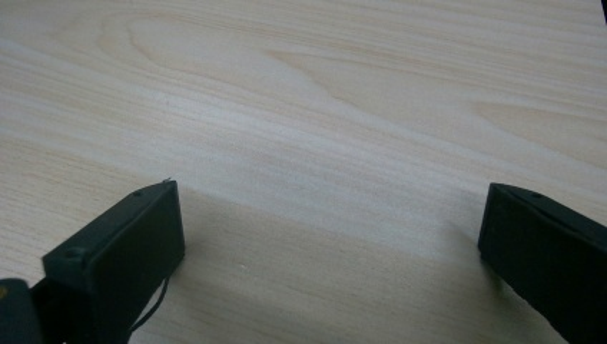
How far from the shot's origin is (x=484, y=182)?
10.9cm

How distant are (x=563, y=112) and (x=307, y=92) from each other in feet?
0.338

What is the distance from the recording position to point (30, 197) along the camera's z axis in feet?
0.348

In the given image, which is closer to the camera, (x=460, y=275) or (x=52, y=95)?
(x=460, y=275)

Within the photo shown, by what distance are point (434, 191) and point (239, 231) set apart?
0.222 feet

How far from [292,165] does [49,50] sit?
12.4 cm

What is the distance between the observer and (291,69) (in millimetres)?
133

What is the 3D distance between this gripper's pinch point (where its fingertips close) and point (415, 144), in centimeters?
3.8

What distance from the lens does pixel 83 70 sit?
0.132 meters

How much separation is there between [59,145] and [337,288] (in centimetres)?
11.3

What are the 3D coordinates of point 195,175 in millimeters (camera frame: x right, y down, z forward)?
(-38, 1, 110)

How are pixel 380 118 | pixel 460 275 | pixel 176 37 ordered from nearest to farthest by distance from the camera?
pixel 460 275 < pixel 380 118 < pixel 176 37

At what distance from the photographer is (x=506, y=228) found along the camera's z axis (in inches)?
3.00

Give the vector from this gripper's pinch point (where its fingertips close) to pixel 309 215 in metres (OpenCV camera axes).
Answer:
(-0.007, 0.008, -0.009)

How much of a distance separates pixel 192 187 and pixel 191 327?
4.4 cm

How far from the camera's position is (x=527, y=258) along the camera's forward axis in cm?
7.0

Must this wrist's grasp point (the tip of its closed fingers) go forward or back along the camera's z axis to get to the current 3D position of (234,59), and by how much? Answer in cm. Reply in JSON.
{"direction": "forward", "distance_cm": 2.3}

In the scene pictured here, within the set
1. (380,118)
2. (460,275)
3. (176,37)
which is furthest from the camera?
(176,37)

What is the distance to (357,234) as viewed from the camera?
0.330 ft

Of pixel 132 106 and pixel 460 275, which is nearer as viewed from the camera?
pixel 460 275

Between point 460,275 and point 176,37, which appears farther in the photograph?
point 176,37

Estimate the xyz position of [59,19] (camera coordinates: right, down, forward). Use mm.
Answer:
(-116, -73, 147)

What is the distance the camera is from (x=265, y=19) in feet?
0.485

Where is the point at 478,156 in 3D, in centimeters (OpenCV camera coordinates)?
(6.5, -0.5, 11.4)

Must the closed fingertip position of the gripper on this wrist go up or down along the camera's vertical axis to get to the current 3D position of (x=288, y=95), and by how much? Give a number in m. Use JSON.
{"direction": "up", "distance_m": 0.038}

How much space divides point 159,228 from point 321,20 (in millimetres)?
121

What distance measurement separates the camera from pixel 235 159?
0.370 ft
